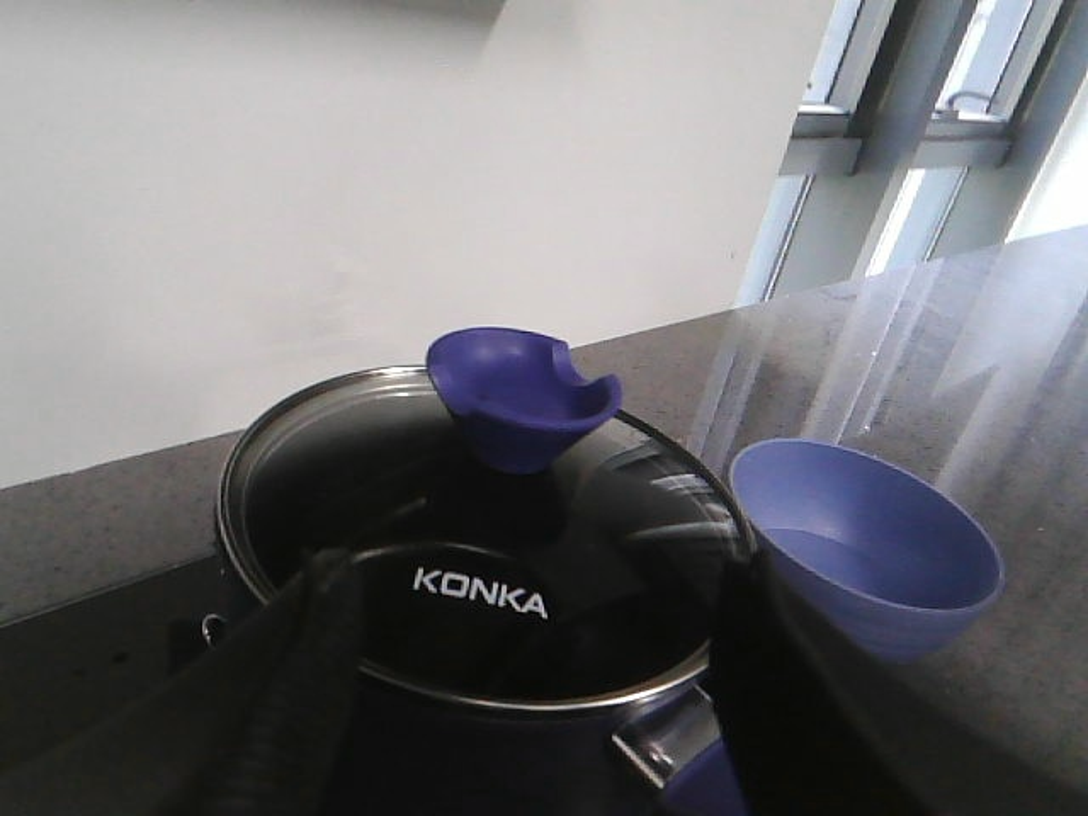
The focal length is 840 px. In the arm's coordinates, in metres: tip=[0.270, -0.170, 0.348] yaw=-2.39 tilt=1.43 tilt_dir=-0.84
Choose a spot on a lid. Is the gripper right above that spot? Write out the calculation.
Lid: at (556, 587)
Going straight down, the gripper lands: below the image
Gap right in the image ≈ 0.017 m
Gap up in the image ≈ 0.088 m
Image right, in the arm's axes = (cos(yaw), sin(yaw)) = (cos(-2.39), sin(-2.39)) = (-0.731, -0.683)
Image up, in the arm's axes = (-sin(yaw), cos(yaw)) = (0.683, -0.731)
Move = gap right · image right + gap up · image up = 0.017 · (-0.731, -0.683) + 0.088 · (0.683, -0.731) = (0.048, -0.076) m
New position = tip + move = (0.270, -0.170) + (0.048, -0.076) = (0.318, -0.246) m
Length of the move = √(0.048² + (-0.076)²) = 0.090 m
Lined up (within 0.02 m)? 0.090 ≥ 0.02, so no
